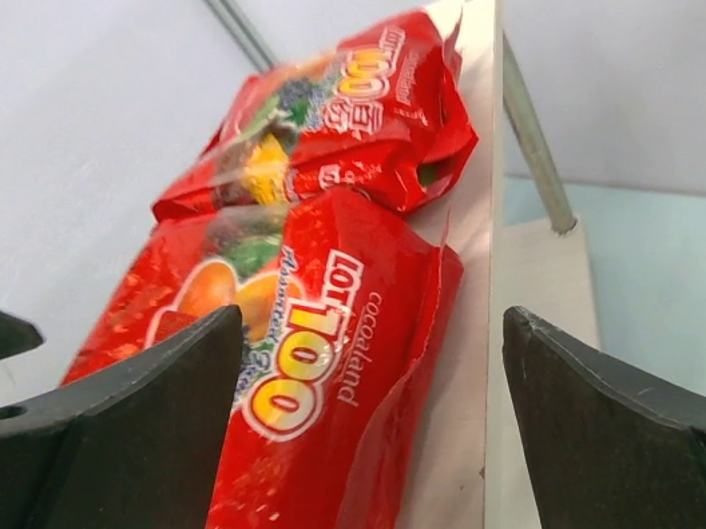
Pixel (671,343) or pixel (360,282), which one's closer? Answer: Pixel (360,282)
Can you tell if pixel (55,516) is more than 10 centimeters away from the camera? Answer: No
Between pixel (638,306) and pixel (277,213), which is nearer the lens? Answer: Pixel (277,213)
